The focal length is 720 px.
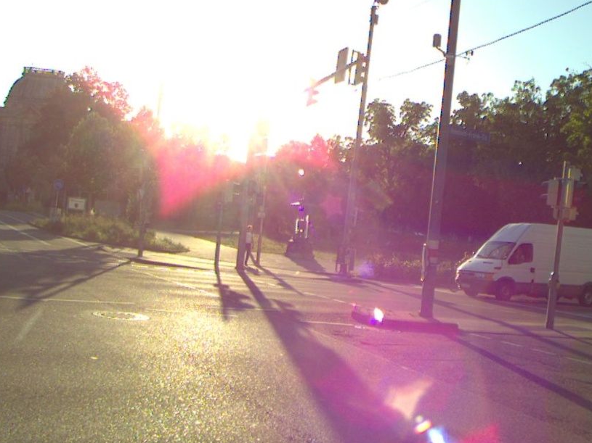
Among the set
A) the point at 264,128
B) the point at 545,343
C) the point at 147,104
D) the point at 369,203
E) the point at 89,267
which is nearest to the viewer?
the point at 545,343

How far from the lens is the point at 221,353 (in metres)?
8.19

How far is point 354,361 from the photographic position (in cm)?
867

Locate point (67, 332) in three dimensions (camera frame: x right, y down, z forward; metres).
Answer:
(-2.66, 1.26, 8.44)

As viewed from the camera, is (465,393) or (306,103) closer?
(465,393)

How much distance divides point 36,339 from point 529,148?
4733cm

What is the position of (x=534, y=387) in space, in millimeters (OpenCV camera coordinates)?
(2798, 1879, 8251)

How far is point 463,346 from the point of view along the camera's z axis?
36.1 ft

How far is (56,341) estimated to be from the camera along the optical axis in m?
7.77

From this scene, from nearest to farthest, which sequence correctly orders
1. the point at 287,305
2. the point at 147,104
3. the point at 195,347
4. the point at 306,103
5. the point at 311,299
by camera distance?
1. the point at 195,347
2. the point at 287,305
3. the point at 311,299
4. the point at 306,103
5. the point at 147,104

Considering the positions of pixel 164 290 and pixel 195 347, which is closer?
pixel 195 347

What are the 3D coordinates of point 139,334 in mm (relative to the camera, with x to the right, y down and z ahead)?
(-1900, 1335, 8747)

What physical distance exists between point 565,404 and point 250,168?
763 inches

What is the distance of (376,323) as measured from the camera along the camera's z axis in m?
12.7

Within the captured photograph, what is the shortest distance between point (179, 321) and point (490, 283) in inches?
625

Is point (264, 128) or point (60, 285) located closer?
point (60, 285)

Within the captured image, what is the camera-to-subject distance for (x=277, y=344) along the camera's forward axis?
9187 millimetres

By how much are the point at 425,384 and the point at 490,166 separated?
170 ft

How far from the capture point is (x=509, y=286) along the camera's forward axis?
24.2m

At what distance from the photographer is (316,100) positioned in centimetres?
2233

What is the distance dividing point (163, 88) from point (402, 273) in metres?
32.3

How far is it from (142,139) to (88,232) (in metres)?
5.93

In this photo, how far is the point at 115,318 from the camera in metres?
9.93
